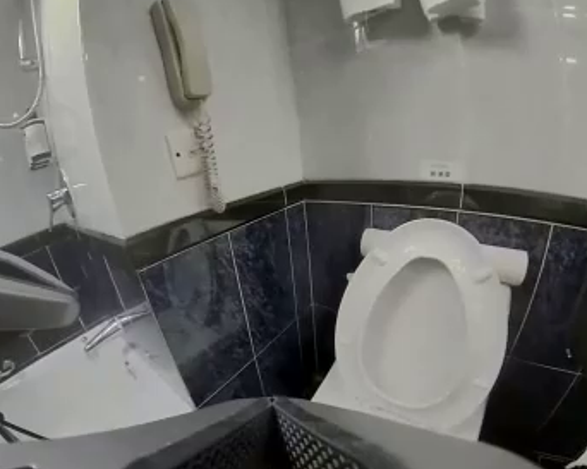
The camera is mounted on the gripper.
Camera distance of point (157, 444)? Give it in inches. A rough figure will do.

Somewhere near 2 inches.

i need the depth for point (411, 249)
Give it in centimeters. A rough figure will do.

Its depth is about 48 centimeters.

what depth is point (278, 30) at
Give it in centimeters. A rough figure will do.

About 66 centimeters.

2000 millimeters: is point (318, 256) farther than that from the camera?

no

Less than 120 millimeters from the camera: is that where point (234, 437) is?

yes

